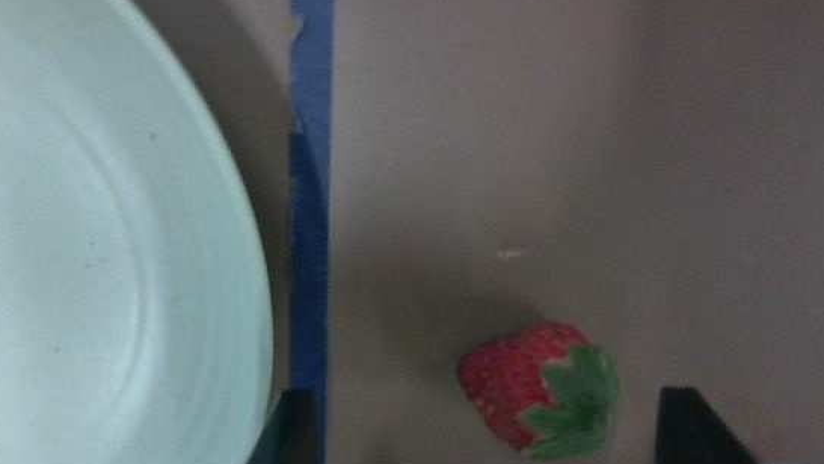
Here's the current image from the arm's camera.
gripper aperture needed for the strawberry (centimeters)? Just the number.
3
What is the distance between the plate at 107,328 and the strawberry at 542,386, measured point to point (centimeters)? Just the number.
11
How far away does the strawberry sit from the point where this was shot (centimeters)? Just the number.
16
